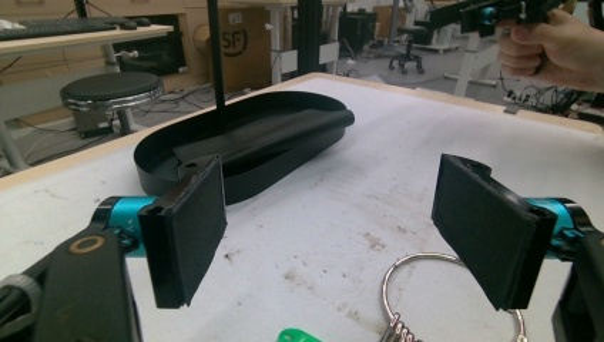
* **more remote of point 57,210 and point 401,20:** Point 401,20.
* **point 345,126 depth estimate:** 35.8 cm.
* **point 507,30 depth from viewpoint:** 35.2 cm.
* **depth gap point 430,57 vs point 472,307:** 381.4 cm.
